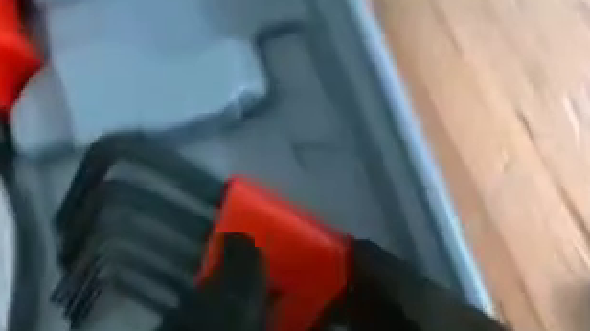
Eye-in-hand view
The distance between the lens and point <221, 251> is 0.098 m.
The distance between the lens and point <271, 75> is 0.125 m.
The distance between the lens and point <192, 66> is 0.121 m.
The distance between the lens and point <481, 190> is 0.132 m.
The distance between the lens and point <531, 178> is 0.133 m.
